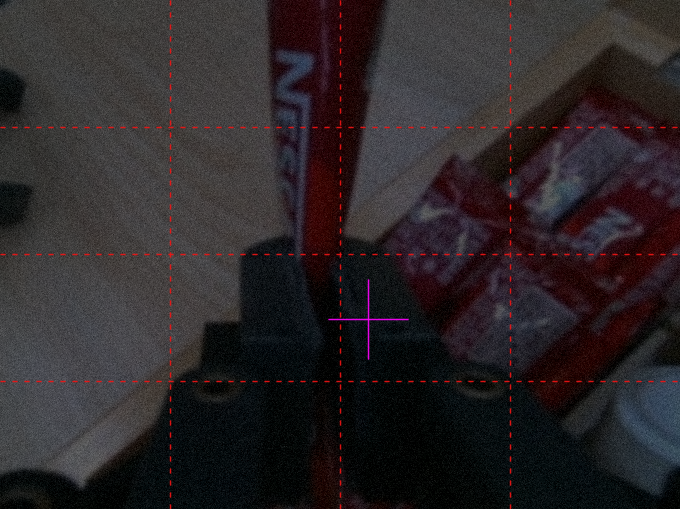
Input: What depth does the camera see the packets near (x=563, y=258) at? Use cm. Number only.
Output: 16.2
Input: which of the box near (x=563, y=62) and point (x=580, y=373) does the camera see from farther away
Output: box near (x=563, y=62)
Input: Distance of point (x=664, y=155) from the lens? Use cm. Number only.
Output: 20.0
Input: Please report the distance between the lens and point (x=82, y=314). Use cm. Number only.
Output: 25.7
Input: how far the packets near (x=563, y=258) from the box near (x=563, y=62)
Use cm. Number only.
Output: 7.5
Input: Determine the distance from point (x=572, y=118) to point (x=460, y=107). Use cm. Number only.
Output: 8.4
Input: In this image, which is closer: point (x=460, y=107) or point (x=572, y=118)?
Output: point (x=572, y=118)
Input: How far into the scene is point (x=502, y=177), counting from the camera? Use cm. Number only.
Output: 21.1
